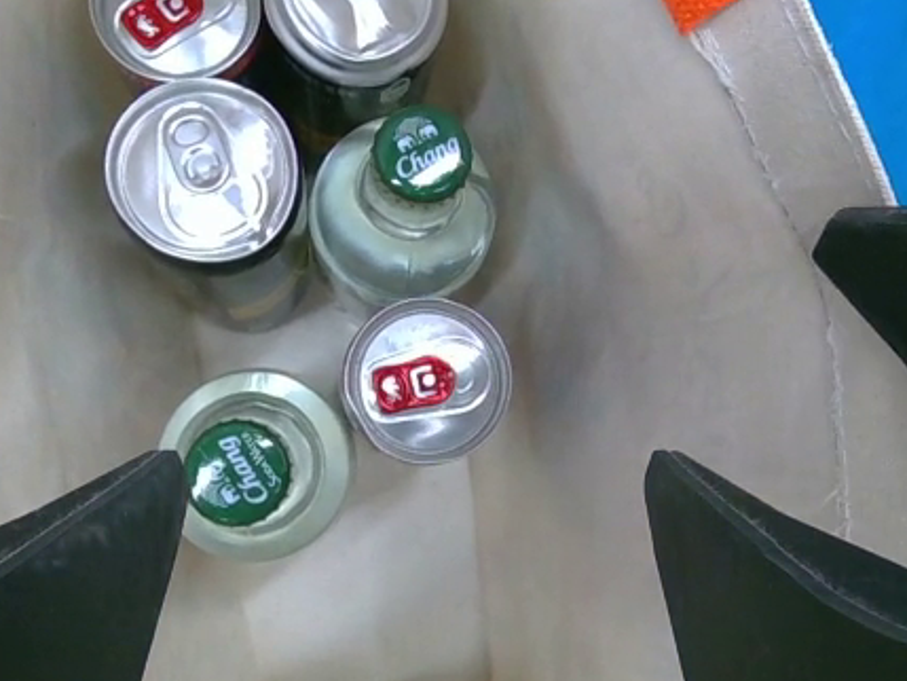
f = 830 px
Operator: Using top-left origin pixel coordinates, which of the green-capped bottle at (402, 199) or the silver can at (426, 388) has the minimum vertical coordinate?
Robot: the green-capped bottle
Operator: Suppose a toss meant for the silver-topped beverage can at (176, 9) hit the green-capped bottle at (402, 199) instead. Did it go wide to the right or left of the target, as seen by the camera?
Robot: right
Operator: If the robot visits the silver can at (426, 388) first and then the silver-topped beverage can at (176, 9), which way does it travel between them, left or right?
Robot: left
